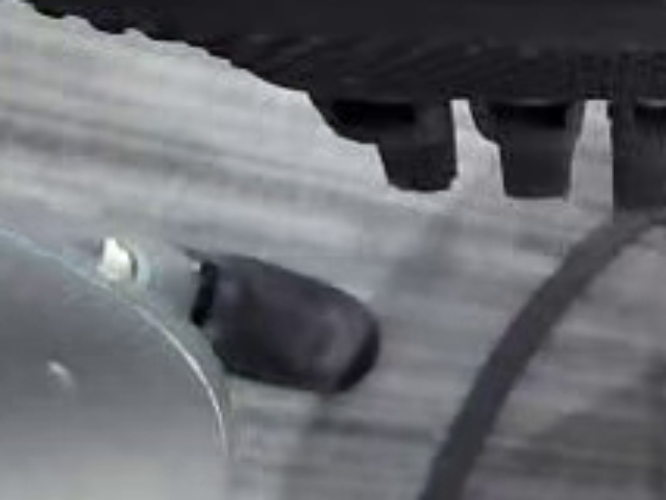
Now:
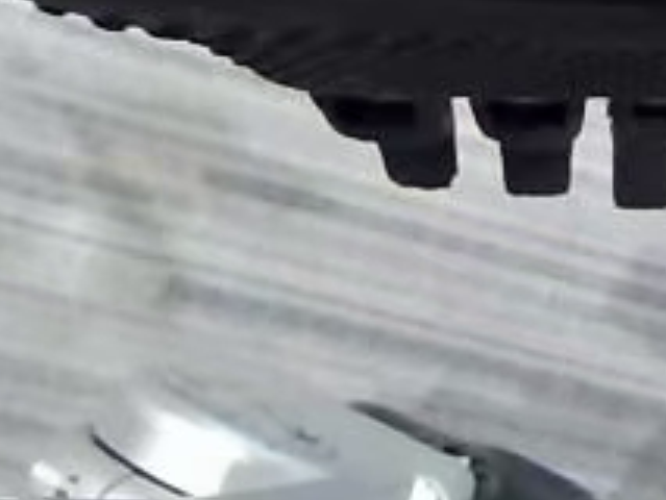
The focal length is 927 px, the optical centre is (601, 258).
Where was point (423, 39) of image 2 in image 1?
on the gripper
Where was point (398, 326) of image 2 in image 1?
[131, 143]
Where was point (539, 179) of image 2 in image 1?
on the gripper
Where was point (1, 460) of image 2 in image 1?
out of view
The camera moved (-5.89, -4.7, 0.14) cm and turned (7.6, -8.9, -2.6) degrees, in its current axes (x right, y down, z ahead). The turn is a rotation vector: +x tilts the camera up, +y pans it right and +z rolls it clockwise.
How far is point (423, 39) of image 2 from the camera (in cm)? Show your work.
Match in image 1: it moves with the camera, so can't triangulate
Estimated depth ≈ 7.3 cm
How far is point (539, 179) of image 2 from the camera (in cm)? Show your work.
Match in image 1: it moves with the camera, so can't triangulate
Estimated depth ≈ 14.3 cm
